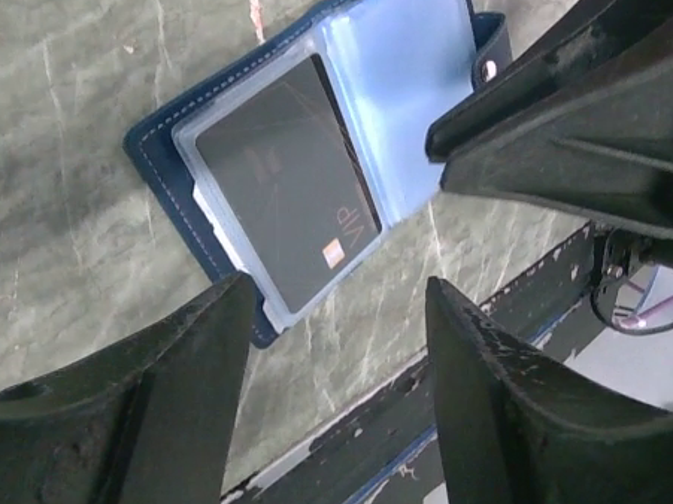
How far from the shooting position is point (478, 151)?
176 millimetres

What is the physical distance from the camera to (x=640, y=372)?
2.126ft

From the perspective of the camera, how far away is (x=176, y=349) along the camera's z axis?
0.312 ft

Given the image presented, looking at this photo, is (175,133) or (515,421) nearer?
(515,421)

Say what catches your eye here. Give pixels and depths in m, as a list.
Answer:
- dark credit card (285,181): 0.206 m

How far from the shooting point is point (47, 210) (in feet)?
0.540

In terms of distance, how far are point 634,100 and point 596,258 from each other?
0.300m

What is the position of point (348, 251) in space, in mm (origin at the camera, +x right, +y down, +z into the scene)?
(5, -1, 240)

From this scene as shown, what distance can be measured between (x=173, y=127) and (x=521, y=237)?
24.5cm

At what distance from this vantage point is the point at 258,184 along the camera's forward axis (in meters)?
0.198

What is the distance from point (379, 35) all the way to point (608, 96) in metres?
0.090

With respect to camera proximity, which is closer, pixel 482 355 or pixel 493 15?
pixel 482 355

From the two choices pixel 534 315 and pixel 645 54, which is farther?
pixel 534 315

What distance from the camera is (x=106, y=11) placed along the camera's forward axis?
0.156m

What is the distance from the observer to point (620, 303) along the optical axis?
50.3 centimetres

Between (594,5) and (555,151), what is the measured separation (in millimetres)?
53

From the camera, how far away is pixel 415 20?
225 millimetres

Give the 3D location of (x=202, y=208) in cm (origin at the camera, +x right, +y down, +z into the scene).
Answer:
(-4.4, -1.5, 19.2)
